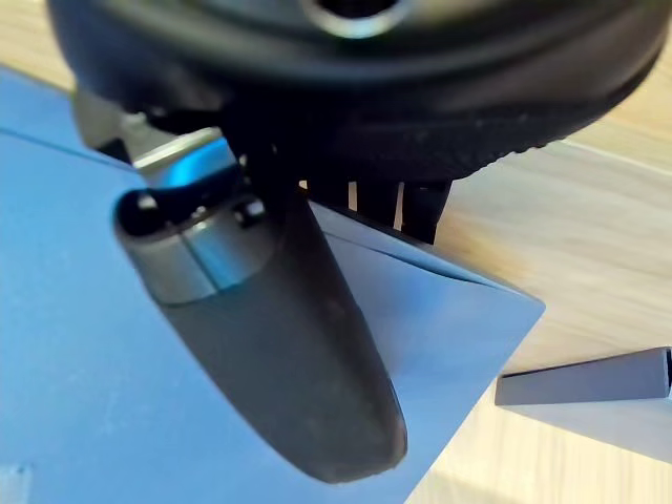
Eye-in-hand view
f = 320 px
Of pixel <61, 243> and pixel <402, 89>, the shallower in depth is pixel <402, 89>.
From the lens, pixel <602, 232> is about 4.7 inches away.
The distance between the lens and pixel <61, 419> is 3.7 inches.
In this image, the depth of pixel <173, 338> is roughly 3.7 inches.
